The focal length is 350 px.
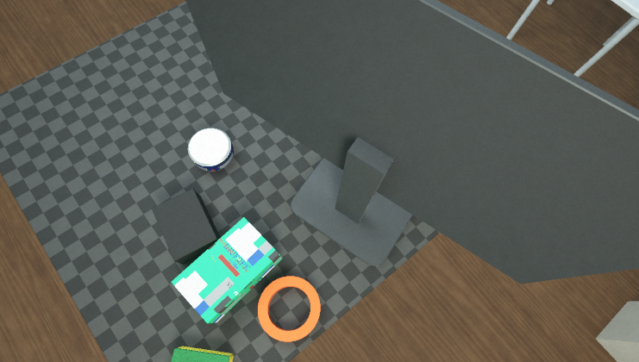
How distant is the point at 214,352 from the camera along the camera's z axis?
608mm

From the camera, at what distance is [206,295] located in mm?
597

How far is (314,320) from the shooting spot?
621 mm

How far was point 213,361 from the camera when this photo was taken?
58.5cm

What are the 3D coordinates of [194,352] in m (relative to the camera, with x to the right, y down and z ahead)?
(-0.205, 0.285, 0.589)

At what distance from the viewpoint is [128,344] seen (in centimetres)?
62.6

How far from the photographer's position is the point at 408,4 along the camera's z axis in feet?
0.844

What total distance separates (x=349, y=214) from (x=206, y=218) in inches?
10.40

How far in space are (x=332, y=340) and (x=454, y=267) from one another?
57.6 centimetres

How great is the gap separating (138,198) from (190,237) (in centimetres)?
16.1

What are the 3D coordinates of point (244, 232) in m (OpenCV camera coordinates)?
(-0.132, 0.092, 0.635)

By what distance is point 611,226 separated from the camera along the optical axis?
309 mm

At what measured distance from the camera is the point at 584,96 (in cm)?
22.9

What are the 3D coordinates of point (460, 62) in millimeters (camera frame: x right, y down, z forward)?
(108, -90, 269)

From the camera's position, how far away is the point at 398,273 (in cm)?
142.8

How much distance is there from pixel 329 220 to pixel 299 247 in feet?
0.261

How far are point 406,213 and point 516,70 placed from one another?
1.591 ft
